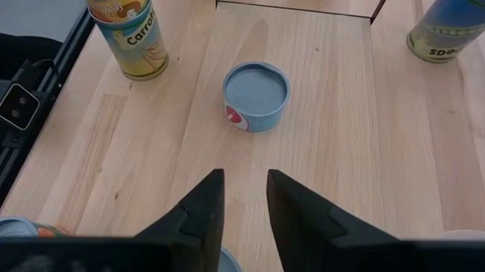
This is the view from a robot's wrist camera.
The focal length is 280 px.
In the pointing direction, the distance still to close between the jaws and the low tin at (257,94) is 0.17m.
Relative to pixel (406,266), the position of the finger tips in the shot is higher.
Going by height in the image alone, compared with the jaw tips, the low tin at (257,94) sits higher.
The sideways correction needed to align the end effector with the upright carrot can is 0.11m to the left.
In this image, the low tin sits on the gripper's right.
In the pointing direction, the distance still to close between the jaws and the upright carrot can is 0.22m.
